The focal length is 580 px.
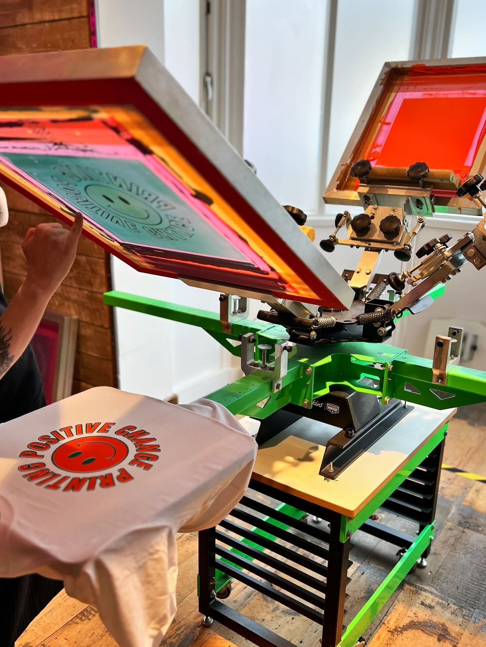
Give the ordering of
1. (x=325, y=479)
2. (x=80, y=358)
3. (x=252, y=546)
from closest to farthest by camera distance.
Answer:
(x=325, y=479), (x=252, y=546), (x=80, y=358)

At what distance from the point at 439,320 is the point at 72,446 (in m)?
3.13

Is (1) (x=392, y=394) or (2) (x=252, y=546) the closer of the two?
(1) (x=392, y=394)

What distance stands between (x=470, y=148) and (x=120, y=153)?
1236mm

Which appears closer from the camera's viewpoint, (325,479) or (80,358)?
(325,479)

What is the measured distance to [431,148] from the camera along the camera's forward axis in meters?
1.81

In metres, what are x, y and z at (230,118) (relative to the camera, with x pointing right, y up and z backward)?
(-0.07, 1.17, -3.41)

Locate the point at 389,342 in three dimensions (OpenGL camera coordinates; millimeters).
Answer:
(1021, -137, -4067)

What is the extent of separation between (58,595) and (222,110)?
261cm

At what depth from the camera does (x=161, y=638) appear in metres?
0.84

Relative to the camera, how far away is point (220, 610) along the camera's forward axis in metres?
1.83

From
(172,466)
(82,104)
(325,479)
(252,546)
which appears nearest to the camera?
(82,104)

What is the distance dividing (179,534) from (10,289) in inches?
66.8

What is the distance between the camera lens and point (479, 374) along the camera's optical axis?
1.49m

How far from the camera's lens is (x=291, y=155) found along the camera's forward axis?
3.61 m

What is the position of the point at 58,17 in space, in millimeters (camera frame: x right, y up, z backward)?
(-784, 1301, -2539)

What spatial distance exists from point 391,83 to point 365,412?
1118 millimetres

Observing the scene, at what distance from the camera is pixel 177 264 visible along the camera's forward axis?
1.38 metres

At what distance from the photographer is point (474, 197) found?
156 centimetres

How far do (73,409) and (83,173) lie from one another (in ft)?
1.59

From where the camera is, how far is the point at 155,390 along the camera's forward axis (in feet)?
9.98

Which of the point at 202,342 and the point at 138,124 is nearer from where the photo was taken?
the point at 138,124

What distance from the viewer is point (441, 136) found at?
181cm
